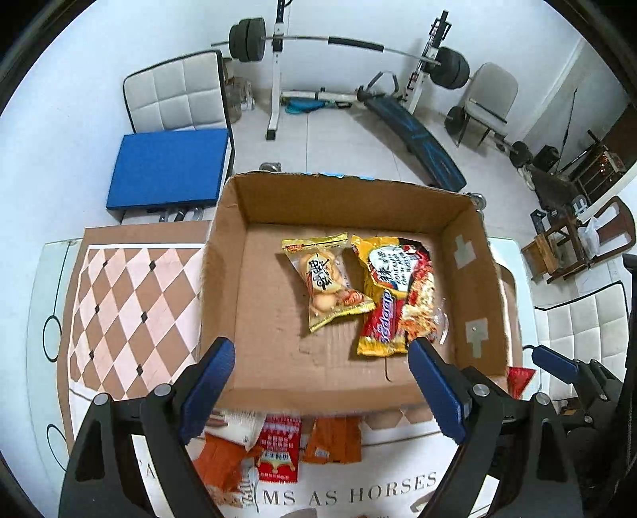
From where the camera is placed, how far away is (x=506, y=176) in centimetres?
163.6

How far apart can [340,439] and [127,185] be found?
0.91 meters

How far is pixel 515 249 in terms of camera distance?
0.43 meters

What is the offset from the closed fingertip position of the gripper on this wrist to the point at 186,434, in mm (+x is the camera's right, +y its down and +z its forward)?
(-46, 21, -69)

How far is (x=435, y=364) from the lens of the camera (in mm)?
90

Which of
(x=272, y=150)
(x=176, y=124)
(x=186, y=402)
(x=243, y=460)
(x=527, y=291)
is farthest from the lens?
(x=272, y=150)

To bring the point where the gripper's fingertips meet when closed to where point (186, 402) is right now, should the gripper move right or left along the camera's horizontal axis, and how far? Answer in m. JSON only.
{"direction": "left", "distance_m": 0.047}

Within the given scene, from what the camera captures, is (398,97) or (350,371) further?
(398,97)

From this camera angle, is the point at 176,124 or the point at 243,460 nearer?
the point at 243,460

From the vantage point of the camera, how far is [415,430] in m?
0.29

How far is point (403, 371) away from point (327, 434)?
0.13 m

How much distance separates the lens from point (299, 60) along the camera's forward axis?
128.7cm

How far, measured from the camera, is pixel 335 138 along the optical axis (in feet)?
4.94

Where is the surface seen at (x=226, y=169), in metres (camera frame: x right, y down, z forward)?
(-0.319, -0.348, 0.743)

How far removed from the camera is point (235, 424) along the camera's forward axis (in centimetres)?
23.8

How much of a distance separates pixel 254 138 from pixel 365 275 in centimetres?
154.9

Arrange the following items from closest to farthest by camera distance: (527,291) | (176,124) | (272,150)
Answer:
(527,291), (176,124), (272,150)

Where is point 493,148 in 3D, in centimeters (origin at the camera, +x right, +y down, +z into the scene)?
(174.5, -123.3, 178.0)

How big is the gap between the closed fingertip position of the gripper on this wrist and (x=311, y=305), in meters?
0.16

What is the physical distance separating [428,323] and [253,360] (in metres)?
0.23

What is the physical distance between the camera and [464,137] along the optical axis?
5.715ft

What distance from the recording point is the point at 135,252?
0.32m

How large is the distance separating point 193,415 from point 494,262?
32.4cm

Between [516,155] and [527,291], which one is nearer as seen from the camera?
[527,291]

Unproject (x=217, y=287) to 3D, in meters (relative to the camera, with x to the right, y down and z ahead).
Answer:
(-0.106, 0.016, 0.240)

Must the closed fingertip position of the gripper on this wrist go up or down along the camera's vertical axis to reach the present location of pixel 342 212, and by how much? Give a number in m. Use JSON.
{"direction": "up", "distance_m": 0.113}

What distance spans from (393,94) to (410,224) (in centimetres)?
177.9
